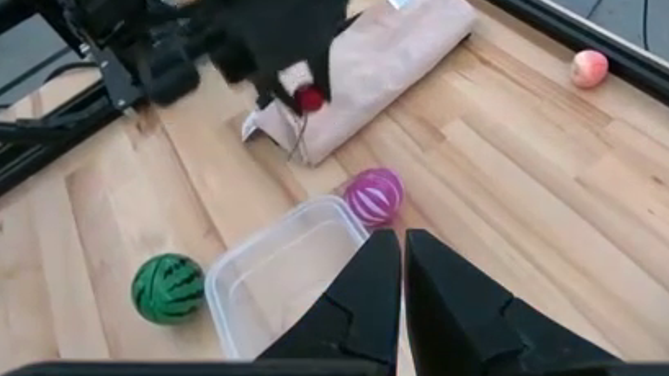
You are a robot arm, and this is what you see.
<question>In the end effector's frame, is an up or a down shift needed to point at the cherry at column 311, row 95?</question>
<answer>down</answer>
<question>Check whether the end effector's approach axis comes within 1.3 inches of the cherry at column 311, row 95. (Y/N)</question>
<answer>N</answer>
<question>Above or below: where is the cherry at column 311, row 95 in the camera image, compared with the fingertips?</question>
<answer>above</answer>
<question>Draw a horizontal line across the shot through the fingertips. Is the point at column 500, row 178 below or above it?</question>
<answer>above</answer>
